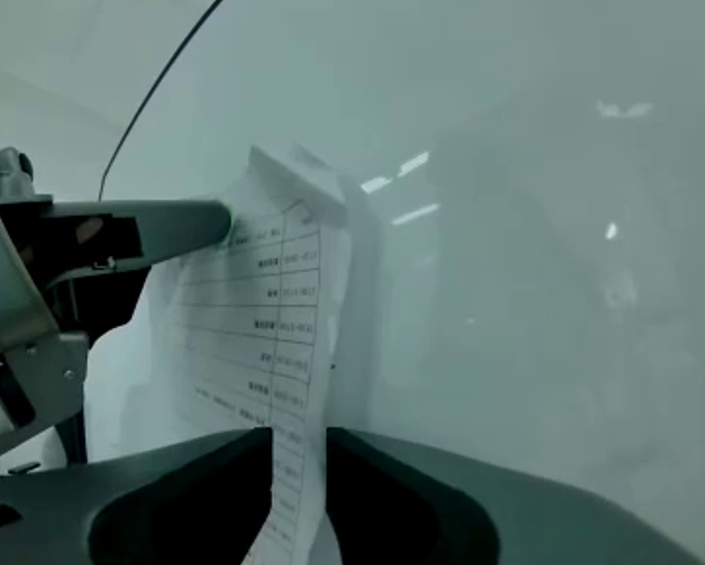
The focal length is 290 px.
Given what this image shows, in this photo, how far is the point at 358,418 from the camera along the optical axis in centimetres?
11.9

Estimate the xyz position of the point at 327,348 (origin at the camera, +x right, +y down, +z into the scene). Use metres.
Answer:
(-0.010, 0.029, 0.125)

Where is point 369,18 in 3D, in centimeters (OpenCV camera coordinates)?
(1.6, -15.2, 13.8)

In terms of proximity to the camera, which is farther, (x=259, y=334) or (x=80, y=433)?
(x=80, y=433)

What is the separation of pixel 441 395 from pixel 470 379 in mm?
11

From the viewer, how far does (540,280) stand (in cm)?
8.3

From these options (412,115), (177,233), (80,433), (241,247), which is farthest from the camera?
(80,433)

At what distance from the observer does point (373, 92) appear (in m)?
0.129

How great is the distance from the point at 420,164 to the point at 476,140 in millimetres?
22

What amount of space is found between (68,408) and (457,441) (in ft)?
0.575

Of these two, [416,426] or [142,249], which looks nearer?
[416,426]

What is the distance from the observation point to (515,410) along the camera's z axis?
0.080 meters

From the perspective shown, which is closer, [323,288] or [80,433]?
[323,288]

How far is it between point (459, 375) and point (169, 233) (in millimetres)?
147

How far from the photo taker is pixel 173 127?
292 millimetres

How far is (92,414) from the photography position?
377mm

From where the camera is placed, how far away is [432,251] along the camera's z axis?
103 millimetres

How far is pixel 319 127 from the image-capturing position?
0.145 metres

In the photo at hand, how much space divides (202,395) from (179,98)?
1.224 ft

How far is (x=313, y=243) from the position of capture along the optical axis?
133 millimetres

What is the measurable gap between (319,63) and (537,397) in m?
0.197

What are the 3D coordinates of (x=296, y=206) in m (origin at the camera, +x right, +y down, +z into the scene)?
(-0.027, -0.038, 0.140)

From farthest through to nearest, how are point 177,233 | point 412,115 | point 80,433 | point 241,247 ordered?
point 80,433, point 241,247, point 177,233, point 412,115
